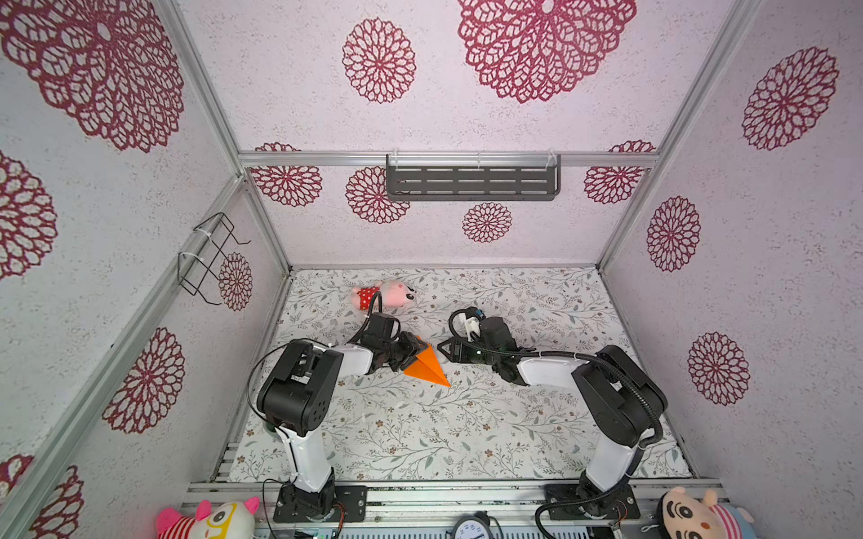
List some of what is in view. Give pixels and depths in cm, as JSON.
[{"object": "pink white plush toy", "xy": [228, 519], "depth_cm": 67.1}]
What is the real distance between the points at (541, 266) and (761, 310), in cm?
64.1
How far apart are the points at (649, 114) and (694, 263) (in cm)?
40.8
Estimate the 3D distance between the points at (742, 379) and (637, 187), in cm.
60.4
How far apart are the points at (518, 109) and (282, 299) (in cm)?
95.0
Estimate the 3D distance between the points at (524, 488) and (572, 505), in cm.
10.7
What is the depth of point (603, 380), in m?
0.508
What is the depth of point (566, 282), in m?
1.197
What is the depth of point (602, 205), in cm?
108.8
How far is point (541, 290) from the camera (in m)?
1.173
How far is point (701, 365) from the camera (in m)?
0.840
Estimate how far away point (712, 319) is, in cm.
80.8
